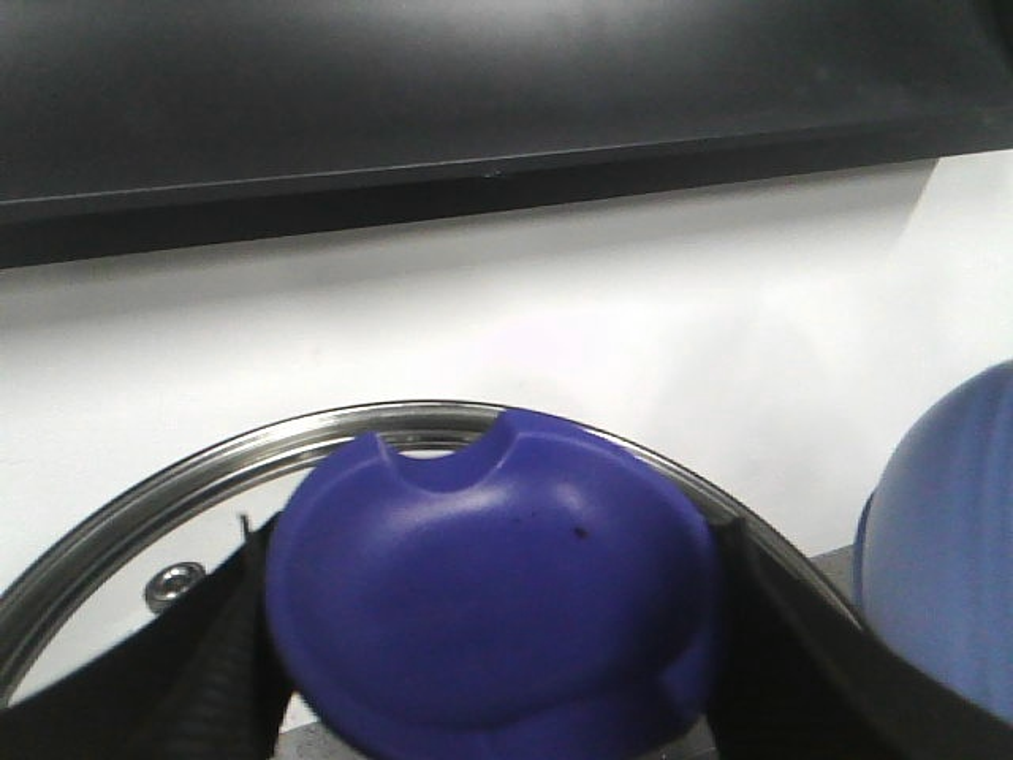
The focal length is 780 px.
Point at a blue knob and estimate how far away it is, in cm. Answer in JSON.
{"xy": [504, 597], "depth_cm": 9.7}
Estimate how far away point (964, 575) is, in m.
0.187
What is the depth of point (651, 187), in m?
0.324
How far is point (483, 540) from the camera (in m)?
0.099
